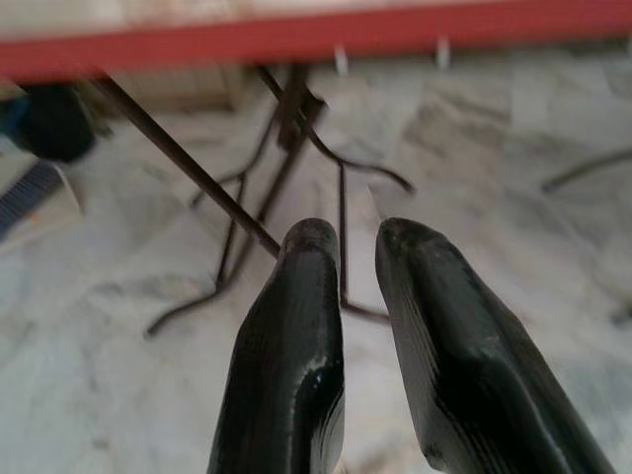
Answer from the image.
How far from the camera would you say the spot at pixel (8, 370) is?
86.8 centimetres
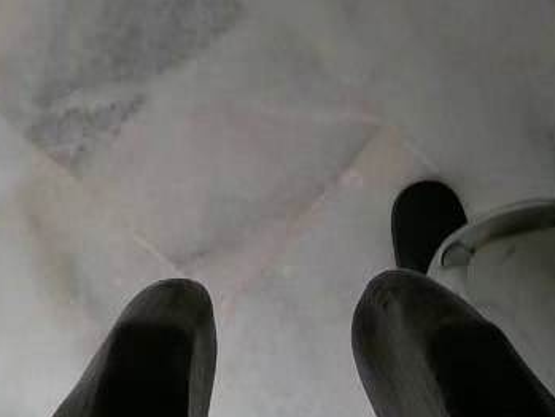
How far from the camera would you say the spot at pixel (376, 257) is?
64.0 centimetres
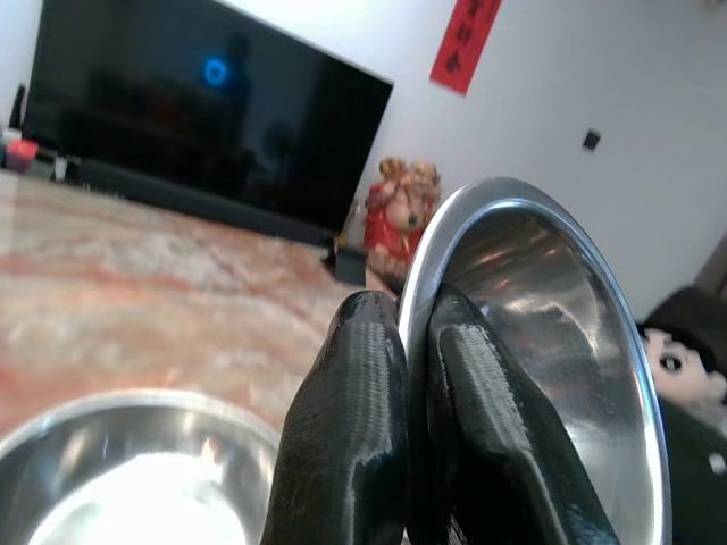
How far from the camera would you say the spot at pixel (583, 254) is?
15.7 centimetres
